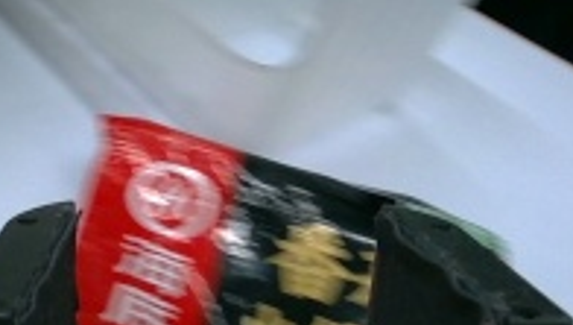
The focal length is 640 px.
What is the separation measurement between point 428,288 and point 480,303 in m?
0.011

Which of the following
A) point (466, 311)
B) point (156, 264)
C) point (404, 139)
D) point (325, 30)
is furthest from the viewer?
point (404, 139)

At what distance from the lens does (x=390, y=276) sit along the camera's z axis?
97mm

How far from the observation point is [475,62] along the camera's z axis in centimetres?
40.2

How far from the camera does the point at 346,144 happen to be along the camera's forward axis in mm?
302

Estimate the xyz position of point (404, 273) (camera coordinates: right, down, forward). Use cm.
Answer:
(1.6, 1.6, 9.4)

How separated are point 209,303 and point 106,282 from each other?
0.031 meters

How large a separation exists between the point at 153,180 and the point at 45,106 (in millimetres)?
83

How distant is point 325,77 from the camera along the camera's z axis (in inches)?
9.99

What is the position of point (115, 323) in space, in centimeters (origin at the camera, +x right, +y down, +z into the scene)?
(-4.6, 4.3, 16.5)

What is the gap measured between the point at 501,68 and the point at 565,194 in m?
0.105

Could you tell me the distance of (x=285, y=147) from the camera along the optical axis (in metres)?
0.278

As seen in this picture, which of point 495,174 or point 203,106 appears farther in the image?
point 495,174

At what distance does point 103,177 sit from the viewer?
200mm

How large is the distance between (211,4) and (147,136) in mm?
117

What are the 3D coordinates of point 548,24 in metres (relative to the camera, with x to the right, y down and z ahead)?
(0.516, -0.275, 1.428)

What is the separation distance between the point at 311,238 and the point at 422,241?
4.30 inches

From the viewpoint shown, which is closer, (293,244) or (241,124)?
(293,244)

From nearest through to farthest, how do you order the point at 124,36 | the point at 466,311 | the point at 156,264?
the point at 466,311
the point at 156,264
the point at 124,36

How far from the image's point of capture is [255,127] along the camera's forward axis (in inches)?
9.78

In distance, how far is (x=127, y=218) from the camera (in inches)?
7.60

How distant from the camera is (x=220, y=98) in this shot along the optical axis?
24.2cm

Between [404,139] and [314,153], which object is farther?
[404,139]
